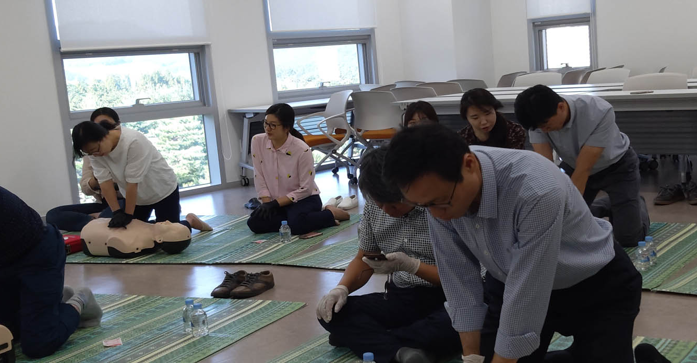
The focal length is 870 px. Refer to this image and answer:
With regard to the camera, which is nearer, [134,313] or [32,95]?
[134,313]

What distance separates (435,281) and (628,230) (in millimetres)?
1967

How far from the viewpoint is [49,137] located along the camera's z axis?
7667mm

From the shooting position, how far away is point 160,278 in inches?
203

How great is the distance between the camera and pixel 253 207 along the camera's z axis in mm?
6500

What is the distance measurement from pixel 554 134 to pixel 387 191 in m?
2.69

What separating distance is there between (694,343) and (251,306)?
2.10 meters

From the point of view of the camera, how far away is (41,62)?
24.8ft

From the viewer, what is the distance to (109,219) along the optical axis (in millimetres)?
5944

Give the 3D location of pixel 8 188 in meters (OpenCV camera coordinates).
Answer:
(-2.89, 0.06, 7.46)

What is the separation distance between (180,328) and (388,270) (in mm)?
1341

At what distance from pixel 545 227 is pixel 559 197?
8cm

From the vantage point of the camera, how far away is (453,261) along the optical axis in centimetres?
227

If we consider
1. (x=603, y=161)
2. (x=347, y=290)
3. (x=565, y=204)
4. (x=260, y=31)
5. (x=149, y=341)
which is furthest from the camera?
(x=260, y=31)

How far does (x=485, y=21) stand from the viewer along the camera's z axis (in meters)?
10.6

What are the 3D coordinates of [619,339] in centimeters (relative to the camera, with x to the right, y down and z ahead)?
(74, 43, 233)

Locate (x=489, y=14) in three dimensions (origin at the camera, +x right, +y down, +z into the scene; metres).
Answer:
(1.74, -2.05, 10.62)

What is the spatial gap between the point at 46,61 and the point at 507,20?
550cm

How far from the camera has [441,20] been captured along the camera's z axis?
401 inches

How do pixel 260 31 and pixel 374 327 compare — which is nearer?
pixel 374 327

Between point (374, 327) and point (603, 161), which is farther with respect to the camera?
point (603, 161)

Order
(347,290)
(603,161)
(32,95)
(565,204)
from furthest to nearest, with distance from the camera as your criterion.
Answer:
(32,95) > (603,161) > (347,290) > (565,204)

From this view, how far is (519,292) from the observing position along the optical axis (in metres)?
2.07
